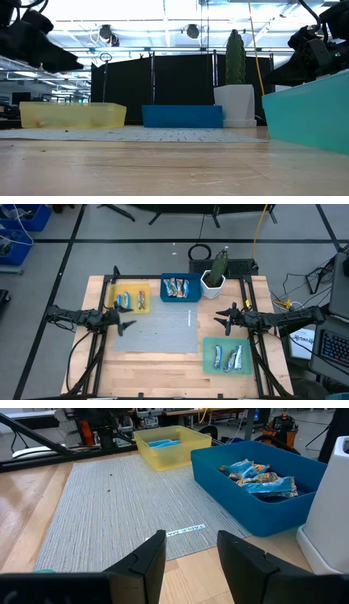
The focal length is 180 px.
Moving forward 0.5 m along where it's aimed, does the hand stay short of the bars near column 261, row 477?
No
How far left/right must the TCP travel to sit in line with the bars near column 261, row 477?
Right by 0.170 m
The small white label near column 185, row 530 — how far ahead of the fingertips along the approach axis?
0.160 m
